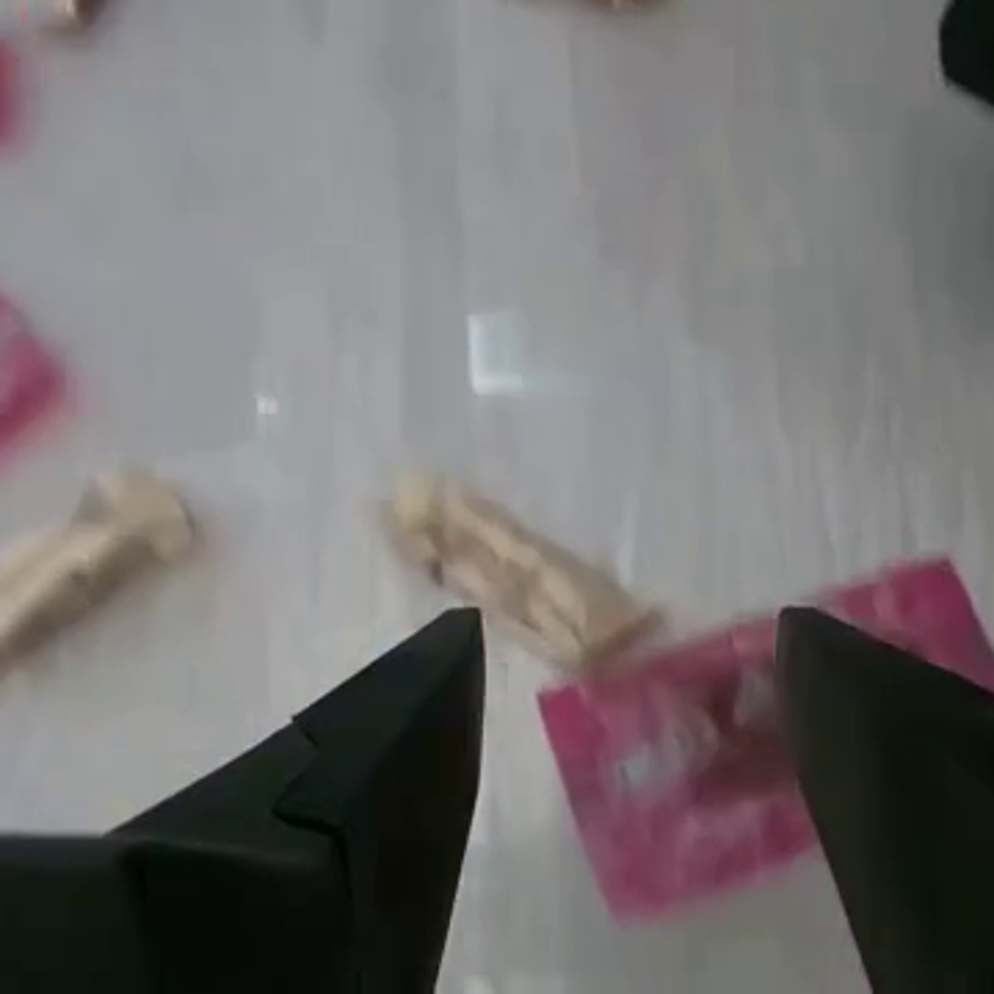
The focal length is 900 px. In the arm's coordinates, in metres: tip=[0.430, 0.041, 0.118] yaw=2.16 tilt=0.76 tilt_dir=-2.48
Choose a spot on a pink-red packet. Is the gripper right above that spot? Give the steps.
Pink-red packet: pixel (677, 774)
Where the gripper would land: (637, 776)
Error right in the image ≈ 0.010 m
Error up in the image ≈ 0.001 m
Image right, in the arm's axes = (cos(yaw), sin(yaw)) = (cos(2.16), sin(2.16)) = (-0.556, 0.831)
Image up, in the arm's axes = (-sin(yaw), cos(yaw)) = (-0.831, -0.556)
Move = error right × image right + error up × image up = 0.010 × (-0.556, 0.831) + 0.001 × (-0.831, -0.556) = (-0.006, 0.008) m
New position = tip + move = (0.430, 0.041) + (-0.006, 0.008) = (0.424, 0.049) m
Length of the move = √((-0.006)² + 0.008²) = 0.010 m
Lined up (within 0.02 m)? 0.010 < 0.02, so yes
